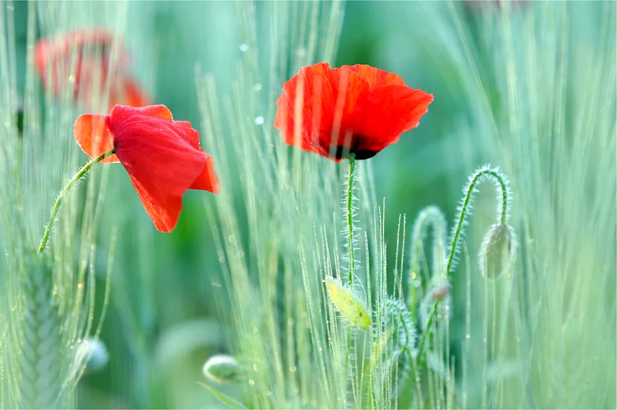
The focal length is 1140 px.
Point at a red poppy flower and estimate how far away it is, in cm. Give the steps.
Pixel: (347, 110)
Endpoints: (276, 112), (427, 106)
Size in pixels = sqrt((427 - 276)^2 + (112 - 106)^2) = 151 px
Real size: about 5.7 cm
Depth = focal length * real size / size in pixels = 1140 * 5.7 / 151 = 43.0 cm
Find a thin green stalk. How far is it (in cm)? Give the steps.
Pixel: (351, 238)
Endpoints: (347, 367), (351, 152)
Size in pixels = sqrt((351 - 347)^2 + (367 - 152)^2) = 215 px
Real size: about 8.0 cm
Depth = focal length * real size / size in pixels = 1140 * 8.0 / 215 = 42.4 cm
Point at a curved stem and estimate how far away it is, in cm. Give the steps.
Pixel: (459, 232)
Endpoints: (416, 356), (494, 171)
Size in pixels = sqrt((494 - 416)^2 + (356 - 171)^2) = 201 px
Real size: about 7.9 cm
Depth = focal length * real size / size in pixels = 1140 * 7.9 / 201 = 44.8 cm
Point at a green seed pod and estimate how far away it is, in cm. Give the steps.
Pixel: (497, 251)
Endpoints: (490, 278), (505, 224)
Size in pixels = sqrt((505 - 490)^2 + (278 - 224)^2) = 56 px
Real size: about 2.3 cm
Depth = focal length * real size / size in pixels = 1140 * 2.3 / 56 = 46.8 cm
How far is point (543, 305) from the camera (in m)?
0.471
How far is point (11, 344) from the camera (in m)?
0.424
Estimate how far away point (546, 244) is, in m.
0.476
